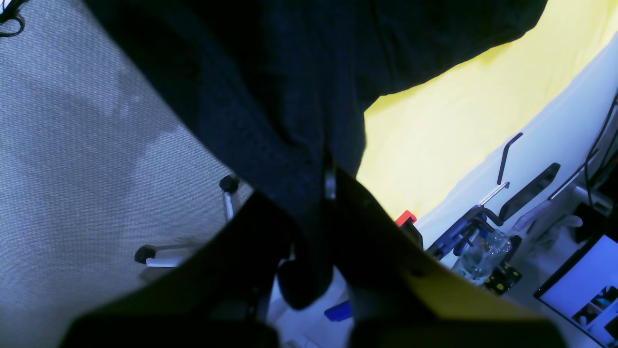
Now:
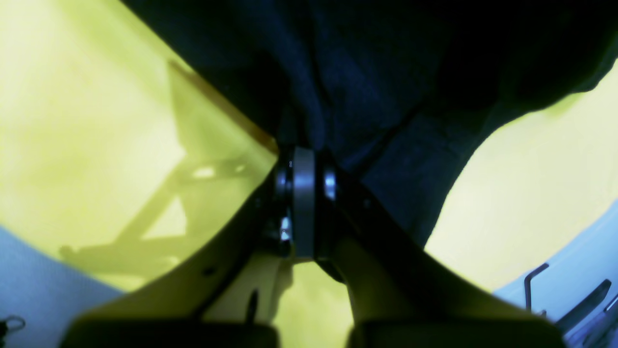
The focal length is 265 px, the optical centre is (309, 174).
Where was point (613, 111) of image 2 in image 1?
out of view
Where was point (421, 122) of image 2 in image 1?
out of view
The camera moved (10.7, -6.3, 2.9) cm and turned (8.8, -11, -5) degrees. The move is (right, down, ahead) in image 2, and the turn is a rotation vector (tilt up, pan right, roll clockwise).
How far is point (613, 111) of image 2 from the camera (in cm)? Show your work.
In image 1: out of view, so can't triangulate
Depth ~ 18.1 cm
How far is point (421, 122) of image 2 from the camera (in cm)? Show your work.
In image 1: out of view, so can't triangulate
Depth ~ 13.9 cm
